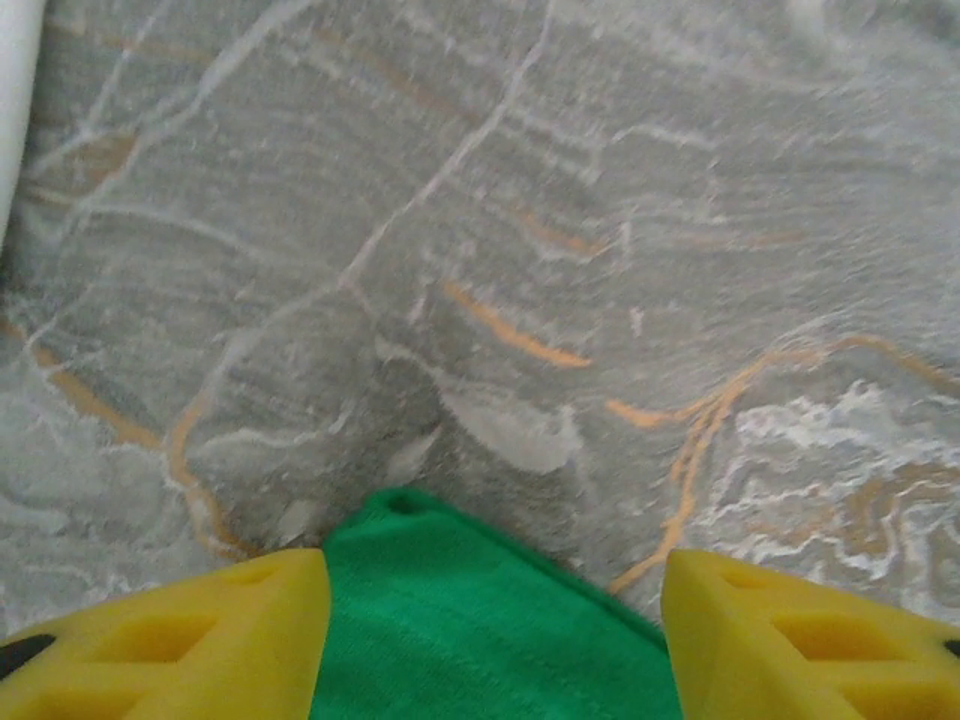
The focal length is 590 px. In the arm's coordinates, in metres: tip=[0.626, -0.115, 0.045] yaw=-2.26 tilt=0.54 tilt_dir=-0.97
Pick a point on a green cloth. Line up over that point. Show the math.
Green cloth: pixel (455, 623)
Going straight down, the gripper lands at: (482, 558)
Offset right in the picture ≈ -0.006 m
Offset up in the picture ≈ -0.011 m
Picture right, in the arm's axes = (cos(yaw), sin(yaw)) = (cos(-2.26), sin(-2.26)) = (-0.636, -0.772)
Picture up, in the arm's axes = (-sin(yaw), cos(yaw)) = (0.772, -0.636)
Move = offset right · picture right + offset up · picture up = -0.006 · (-0.636, -0.772) + (-0.011) · (0.772, -0.636) = (-0.005, 0.012) m
New position = tip + move = (0.626, -0.115) + (-0.005, 0.012) = (0.621, -0.103) m
Distance to move = √((-0.005)² + 0.012²) = 0.013 m
Lined up to begin with (within 0.02 m)? 0.013 < 0.02, so yes
